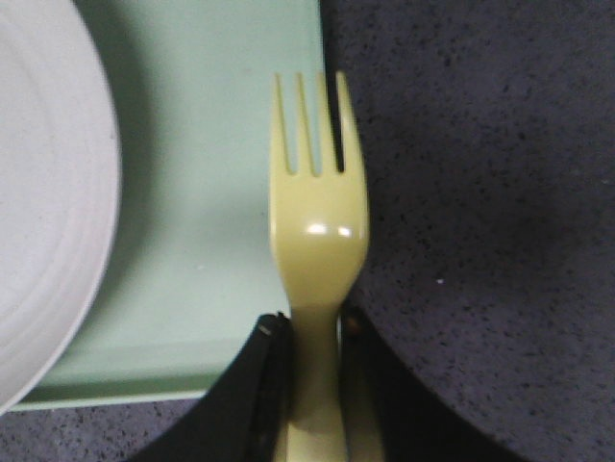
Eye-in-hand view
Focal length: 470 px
Question: Quick check: how far is the point at (16, 371) from the point at (517, 340) (centimeters)?
Answer: 20.5 cm.

Question: Quick check: how far is the point at (131, 79) from the point at (72, 245) (centimeters)?
Answer: 7.4 cm.

Question: Quick check: how far is the point at (335, 137) from the point at (282, 194) (centimeters)?
Answer: 2.8 cm.

Question: Give the depth of the point at (335, 137) relative to the camera. (in centimeters)
Answer: 13.8 cm.

Question: How far does the camera sit from the point at (72, 245) (centimeters)?
Answer: 19.9 cm.

Question: Tell me which of the point at (282, 194) and the point at (131, 79) sits nearer to the lens.
Answer: The point at (282, 194).

Question: Find out if the point at (512, 417) is farther than 32 cm from the camera
Reply YES or NO.
Answer: NO.

Question: What is the depth value of the point at (517, 340) (centimeters)?
Answer: 20.4 cm.

